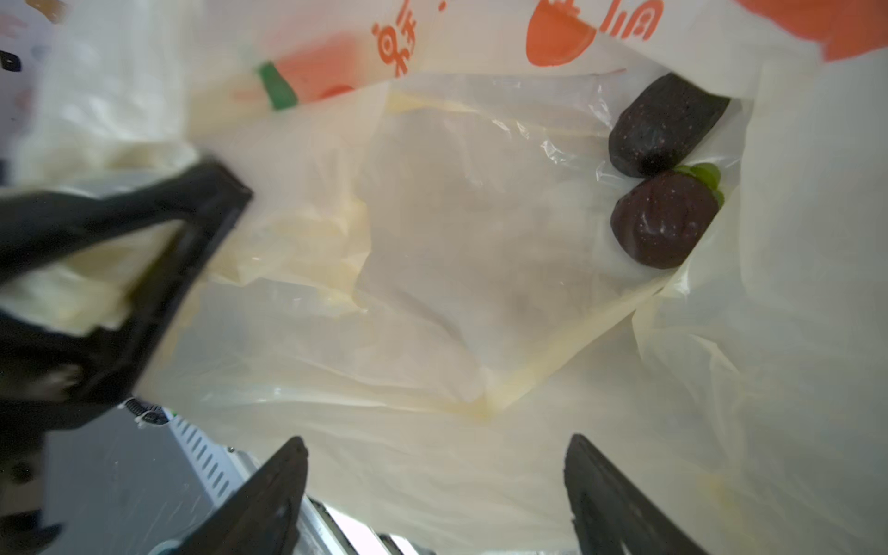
Give the along-axis distance from the fingertip plane to the plastic bag at [480, 268]. Answer in millimetres. No need to be exact. Just the number. 185
Is the gripper currently to the right of the plastic bag at [480, 268], so that it must move left? No.
